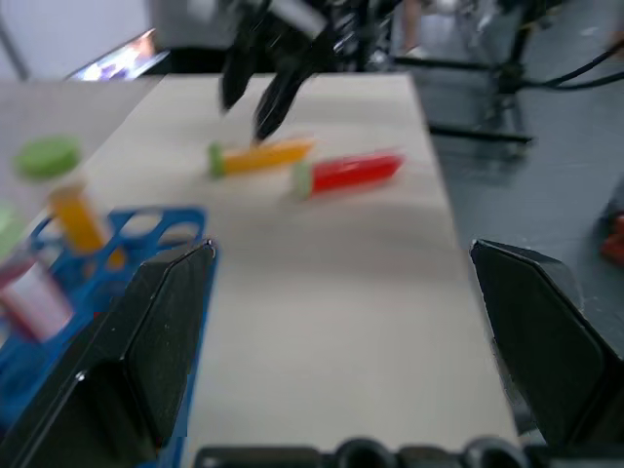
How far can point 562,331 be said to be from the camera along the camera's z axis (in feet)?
0.22

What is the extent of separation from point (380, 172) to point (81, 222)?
0.854 feet

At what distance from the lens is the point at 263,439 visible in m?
0.21

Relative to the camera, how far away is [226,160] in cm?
40.3

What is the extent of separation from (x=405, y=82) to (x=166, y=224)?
457 mm

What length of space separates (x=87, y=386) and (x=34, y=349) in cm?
21.5

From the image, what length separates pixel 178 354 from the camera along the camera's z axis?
0.249 feet

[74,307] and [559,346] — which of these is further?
[74,307]

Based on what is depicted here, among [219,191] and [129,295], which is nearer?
[129,295]

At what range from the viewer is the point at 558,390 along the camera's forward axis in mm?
69

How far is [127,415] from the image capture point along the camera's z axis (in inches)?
2.50

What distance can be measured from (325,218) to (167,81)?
443 millimetres

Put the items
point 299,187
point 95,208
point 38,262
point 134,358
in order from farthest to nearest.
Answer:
point 299,187
point 95,208
point 38,262
point 134,358

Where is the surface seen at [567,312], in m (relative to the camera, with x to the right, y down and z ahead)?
(0.045, 0.014, 0.067)

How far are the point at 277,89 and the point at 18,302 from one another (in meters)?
0.25

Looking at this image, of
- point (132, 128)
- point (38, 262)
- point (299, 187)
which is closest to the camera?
point (38, 262)

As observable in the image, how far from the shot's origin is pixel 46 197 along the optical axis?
242mm

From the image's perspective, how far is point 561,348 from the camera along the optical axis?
0.07m

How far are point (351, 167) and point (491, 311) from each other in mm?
289

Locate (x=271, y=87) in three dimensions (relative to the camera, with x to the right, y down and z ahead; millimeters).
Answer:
(-36, -131, 340)

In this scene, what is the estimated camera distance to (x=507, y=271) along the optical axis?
0.280ft

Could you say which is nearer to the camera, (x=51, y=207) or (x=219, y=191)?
(x=51, y=207)

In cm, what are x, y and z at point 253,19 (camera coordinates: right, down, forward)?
(-4.5, -16.9, 30.1)
